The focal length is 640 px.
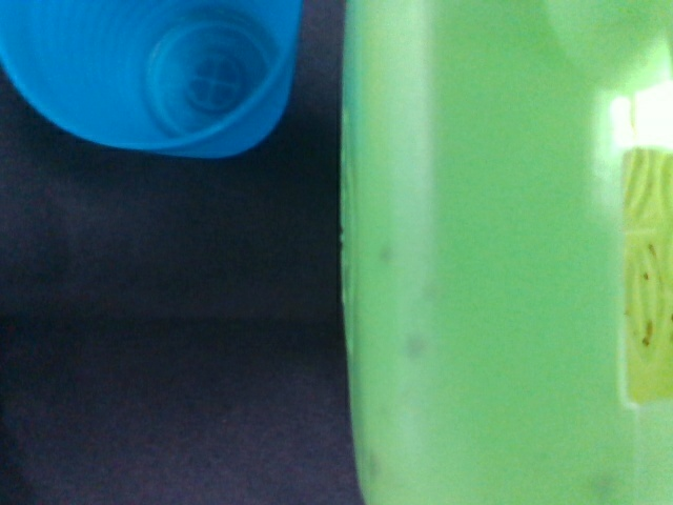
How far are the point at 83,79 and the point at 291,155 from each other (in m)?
0.076

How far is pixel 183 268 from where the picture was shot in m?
0.240

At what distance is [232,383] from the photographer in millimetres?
239

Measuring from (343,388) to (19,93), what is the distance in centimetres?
16.3

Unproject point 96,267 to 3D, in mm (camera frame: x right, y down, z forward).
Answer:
(-90, 5, 241)

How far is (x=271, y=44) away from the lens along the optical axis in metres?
0.238

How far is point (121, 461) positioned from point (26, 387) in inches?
1.77

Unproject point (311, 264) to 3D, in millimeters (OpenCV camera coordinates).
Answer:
(-10, 4, 238)

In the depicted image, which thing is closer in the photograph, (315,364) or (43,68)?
(43,68)

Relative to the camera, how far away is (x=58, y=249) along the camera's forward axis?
0.791ft

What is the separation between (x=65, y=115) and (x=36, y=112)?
8.5 cm

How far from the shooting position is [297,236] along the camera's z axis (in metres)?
0.239

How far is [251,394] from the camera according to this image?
0.785 ft

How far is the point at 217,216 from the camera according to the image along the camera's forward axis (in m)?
0.240

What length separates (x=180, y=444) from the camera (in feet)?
0.790

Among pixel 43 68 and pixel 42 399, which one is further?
pixel 42 399

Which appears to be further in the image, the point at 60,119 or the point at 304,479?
the point at 304,479

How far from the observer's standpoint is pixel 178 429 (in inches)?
9.47

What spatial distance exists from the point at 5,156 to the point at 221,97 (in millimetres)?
83

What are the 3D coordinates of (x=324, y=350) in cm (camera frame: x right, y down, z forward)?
(-0.5, 3.6, 23.8)

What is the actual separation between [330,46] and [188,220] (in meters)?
0.083
